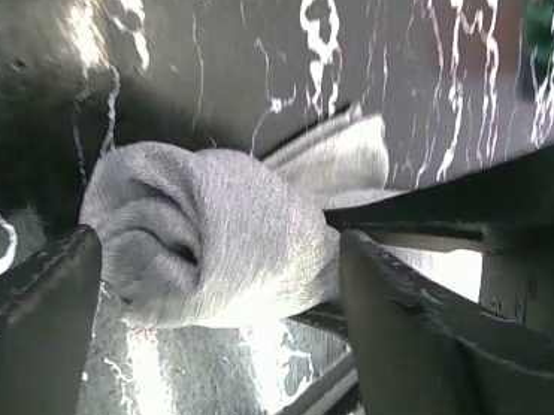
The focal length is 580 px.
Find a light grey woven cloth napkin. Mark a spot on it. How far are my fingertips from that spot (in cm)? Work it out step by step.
Where the fingertips would meet: pixel (223, 242), depth ≈ 14.9 cm
Light grey woven cloth napkin: pixel (217, 236), depth ≈ 16.5 cm
Ahead = object depth - fingertip depth = 16.5 - 14.9 = 1.6 cm
Right of the fingertips ≈ -0.2 cm
Down from the fingertips ≈ 0.1 cm
Straight-line distance = sqrt(ahead^2 + right^2 + down^2) = sqrt(1.6^2 + (-0.2)^2 + 0.1^2) = 1.6 cm
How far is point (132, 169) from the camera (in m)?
0.170
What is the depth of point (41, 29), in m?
0.154
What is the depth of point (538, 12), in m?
0.416
